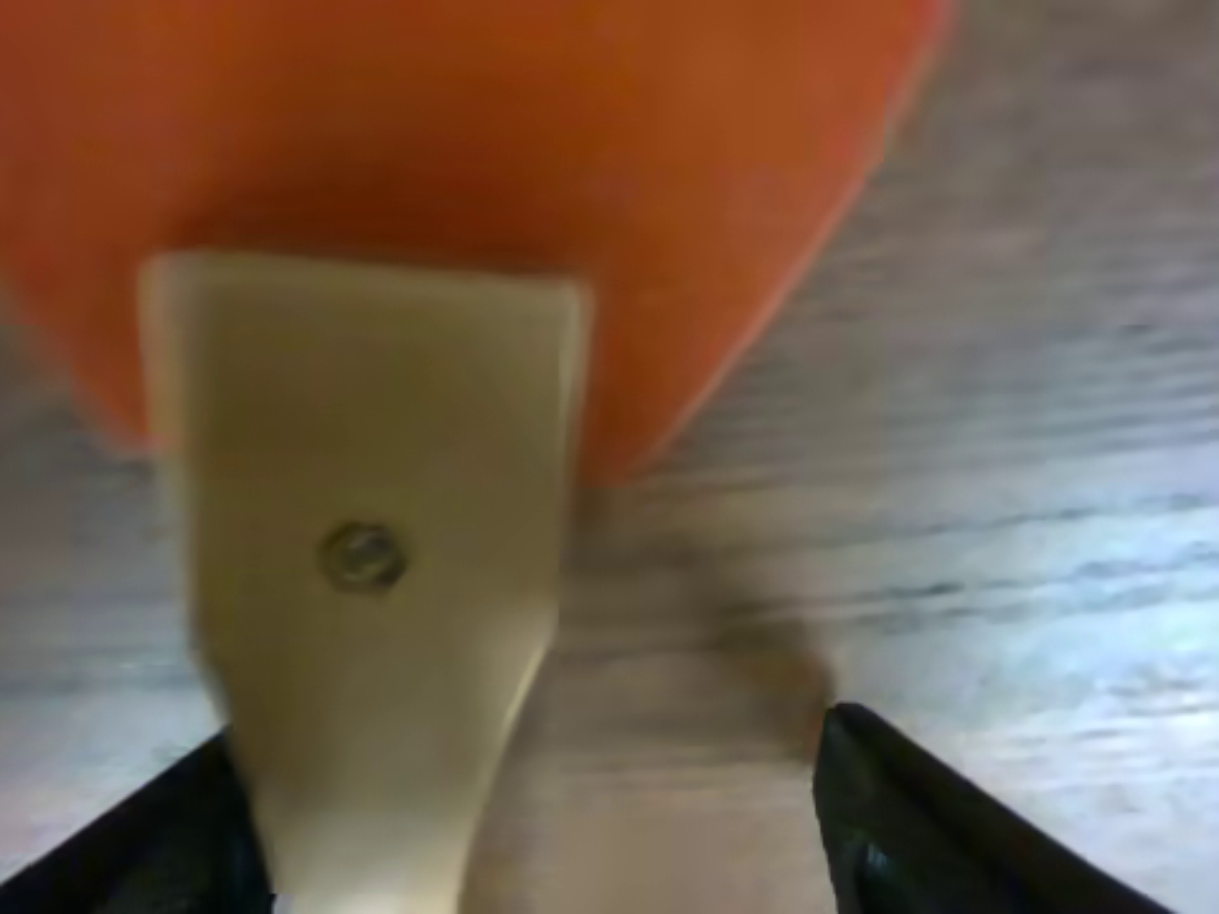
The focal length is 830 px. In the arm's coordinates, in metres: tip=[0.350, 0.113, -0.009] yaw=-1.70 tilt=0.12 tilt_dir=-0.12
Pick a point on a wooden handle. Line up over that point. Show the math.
Wooden handle: pixel (364, 384)
Going straight down, the gripper lands at: (552, 731)
Error right in the picture: about -0.013 m
Error up in the picture: about 0.048 m
Picture right, in the arm's axes = (cos(yaw), sin(yaw)) = (cos(-1.70), sin(-1.70)) = (-0.129, -0.992)
Picture up, in the arm's axes = (-sin(yaw), cos(yaw)) = (0.992, -0.129)
Move = error right * picture right + error up * picture up = -0.013 * (-0.129, -0.992) + 0.048 * (0.992, -0.129) = (0.049, 0.007) m
New position = tip + move = (0.350, 0.113) + (0.049, 0.007) = (0.399, 0.120) m
Distance to move = sqrt(0.049^2 + 0.007^2) = 0.049 m
Lined up before moving (within 0.02 m)? 0.049 >= 0.02, so no
